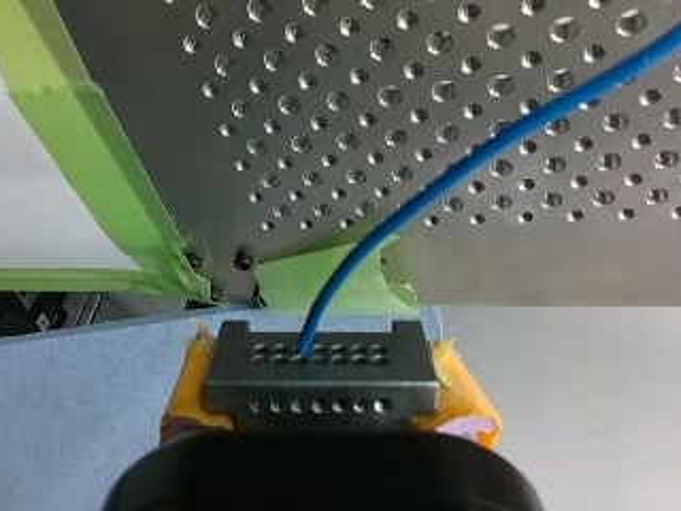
The blue-grey sheet @ (15, 424) farther than point (424, 279) by?
a: 108 millimetres
b: 54 millimetres
=> a
hey which is further back, point (488, 35) or point (173, 241)
a: point (173, 241)
b: point (488, 35)
=> a
How much further away from here is point (28, 352) than point (299, 41)?
a: 34 millimetres
b: 161 millimetres
c: 74 millimetres
d: 354 millimetres
=> b
What is the Euclidean distance between point (81, 26) and the blue-grey sheet @ (15, 424)?
a: 158 millimetres
b: 318 millimetres
=> b
